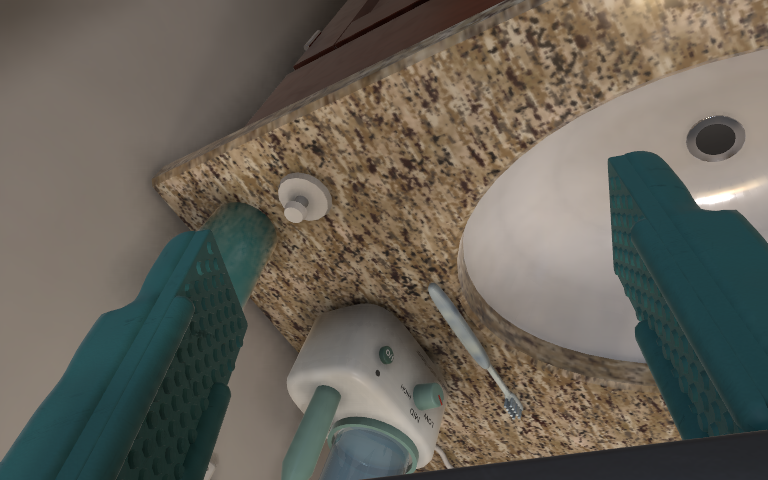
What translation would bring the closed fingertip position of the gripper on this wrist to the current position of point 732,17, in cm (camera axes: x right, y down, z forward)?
(19.2, -12.9, 23.2)

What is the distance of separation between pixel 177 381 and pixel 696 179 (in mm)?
611

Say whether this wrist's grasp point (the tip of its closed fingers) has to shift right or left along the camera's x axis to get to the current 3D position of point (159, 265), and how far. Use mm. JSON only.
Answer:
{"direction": "left", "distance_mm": 53}

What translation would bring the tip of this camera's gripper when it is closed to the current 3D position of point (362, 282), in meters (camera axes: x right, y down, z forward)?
(-0.026, 0.037, 0.461)

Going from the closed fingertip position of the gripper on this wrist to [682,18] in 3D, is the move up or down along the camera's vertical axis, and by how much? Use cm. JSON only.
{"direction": "up", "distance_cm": 13.0}

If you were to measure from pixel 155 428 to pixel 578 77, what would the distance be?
0.384 metres

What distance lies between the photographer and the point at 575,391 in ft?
2.064

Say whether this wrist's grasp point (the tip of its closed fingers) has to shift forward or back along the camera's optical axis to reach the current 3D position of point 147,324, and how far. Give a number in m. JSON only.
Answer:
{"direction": "back", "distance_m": 0.032}

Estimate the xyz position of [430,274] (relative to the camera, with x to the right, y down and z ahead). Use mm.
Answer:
(40, 30, 584)

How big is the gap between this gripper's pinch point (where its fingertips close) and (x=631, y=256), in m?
0.047

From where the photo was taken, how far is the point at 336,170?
0.538 meters

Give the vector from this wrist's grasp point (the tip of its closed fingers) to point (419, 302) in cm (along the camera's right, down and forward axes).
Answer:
(2.5, 5.5, 45.7)

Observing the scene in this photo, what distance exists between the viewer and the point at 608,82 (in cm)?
43.0

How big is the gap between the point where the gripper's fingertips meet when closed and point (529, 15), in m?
0.309

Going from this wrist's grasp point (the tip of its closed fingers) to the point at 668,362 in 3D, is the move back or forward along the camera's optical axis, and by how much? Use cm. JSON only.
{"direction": "back", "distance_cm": 3.6}

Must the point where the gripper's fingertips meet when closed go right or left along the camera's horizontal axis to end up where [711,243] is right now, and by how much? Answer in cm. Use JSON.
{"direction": "right", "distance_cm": 4.4}

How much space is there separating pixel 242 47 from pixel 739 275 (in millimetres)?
739

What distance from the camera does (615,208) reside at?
0.461 ft

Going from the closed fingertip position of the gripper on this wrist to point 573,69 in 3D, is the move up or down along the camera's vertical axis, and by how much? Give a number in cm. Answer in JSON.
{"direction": "up", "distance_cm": 11.0}

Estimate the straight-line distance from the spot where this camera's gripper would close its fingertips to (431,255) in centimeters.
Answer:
41.7
